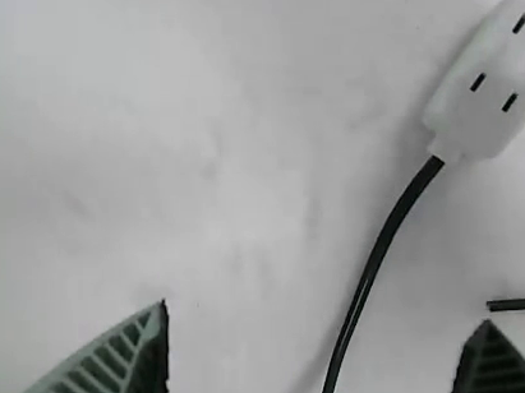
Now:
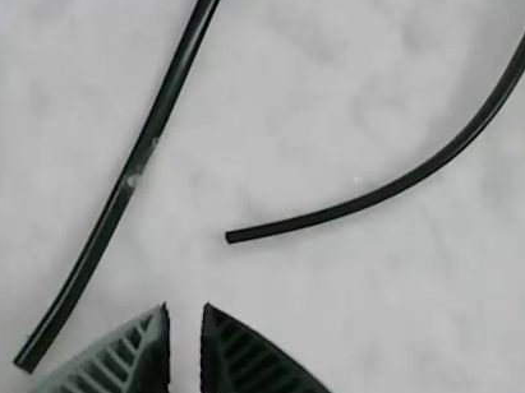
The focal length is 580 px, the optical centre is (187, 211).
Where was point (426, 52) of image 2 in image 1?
out of view
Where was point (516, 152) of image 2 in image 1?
out of view
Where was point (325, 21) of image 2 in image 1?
out of view
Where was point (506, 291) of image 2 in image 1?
out of view
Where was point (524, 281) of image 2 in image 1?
out of view
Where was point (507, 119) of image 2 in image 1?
out of view
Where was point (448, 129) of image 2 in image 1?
out of view
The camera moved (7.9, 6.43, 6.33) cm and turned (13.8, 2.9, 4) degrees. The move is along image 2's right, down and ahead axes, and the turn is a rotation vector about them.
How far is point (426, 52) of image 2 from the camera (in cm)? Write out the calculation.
Same point in image 1: out of view, so can't triangulate
Depth by eye ≈ 13.1 cm
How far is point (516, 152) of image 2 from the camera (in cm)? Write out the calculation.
Same point in image 1: out of view, so can't triangulate
Depth by eye ≈ 12.7 cm
